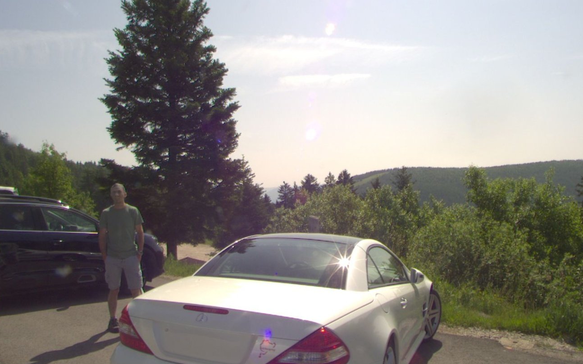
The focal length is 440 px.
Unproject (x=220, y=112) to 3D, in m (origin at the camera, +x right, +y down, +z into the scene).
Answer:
(-2.68, -2.53, 16.81)

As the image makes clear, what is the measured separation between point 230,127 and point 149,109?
10.8 ft

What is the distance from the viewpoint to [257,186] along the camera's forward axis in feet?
97.6

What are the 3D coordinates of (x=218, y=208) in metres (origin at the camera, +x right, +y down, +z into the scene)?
(-2.87, 1.01, 17.24)

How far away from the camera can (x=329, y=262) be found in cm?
336

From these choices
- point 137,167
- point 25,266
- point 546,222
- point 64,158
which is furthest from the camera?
point 64,158

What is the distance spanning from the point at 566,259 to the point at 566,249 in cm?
53

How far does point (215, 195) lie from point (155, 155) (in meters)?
2.64

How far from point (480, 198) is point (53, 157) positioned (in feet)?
61.9

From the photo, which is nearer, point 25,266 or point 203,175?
point 25,266

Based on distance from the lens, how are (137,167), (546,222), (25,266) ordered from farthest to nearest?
(137,167)
(546,222)
(25,266)

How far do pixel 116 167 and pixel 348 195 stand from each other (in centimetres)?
1142

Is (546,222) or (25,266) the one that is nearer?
(25,266)

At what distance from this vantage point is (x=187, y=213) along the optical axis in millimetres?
16293

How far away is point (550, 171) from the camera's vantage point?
15635 mm

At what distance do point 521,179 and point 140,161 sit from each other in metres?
14.1

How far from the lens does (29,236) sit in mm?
6681

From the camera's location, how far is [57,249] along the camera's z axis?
6955 mm

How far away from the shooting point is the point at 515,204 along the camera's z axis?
1615cm

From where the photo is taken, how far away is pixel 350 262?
10.6 feet

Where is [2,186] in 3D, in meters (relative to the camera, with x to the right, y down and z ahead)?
(-27.70, 0.38, 42.06)

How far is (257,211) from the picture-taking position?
30.2 meters

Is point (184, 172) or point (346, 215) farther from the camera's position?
point (346, 215)
